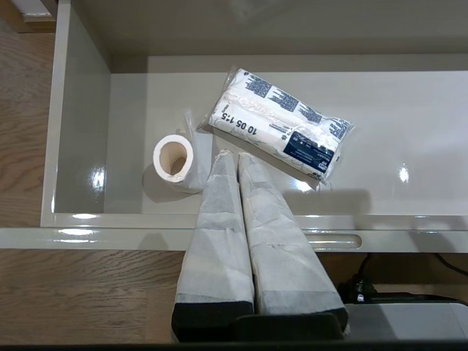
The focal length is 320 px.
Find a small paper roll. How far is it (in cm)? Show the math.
Position in the image: (179, 174)
Edges: (155, 171), (195, 160)
Apparent size = √((195 - 155)² + (171 - 160)²) = 41 px
Physical size ≈ 5.2 cm
Depth = focal length × physical size / apparent size = 320 × 5.2 / 41 = 40.6 cm
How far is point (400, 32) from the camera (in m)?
0.46
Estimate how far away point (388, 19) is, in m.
0.42
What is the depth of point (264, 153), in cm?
49.8
